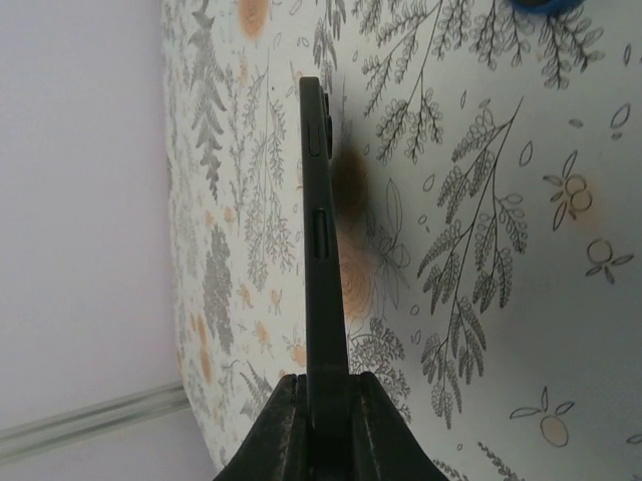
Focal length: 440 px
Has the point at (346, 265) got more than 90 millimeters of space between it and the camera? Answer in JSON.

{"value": true}

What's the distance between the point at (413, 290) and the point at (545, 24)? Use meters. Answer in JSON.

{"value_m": 0.093}

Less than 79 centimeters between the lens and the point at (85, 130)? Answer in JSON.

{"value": true}

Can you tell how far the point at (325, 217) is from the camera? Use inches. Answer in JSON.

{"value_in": 4.2}

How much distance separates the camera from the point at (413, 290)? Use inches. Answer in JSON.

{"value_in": 6.3}

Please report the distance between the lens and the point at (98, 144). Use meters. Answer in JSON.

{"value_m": 0.481}

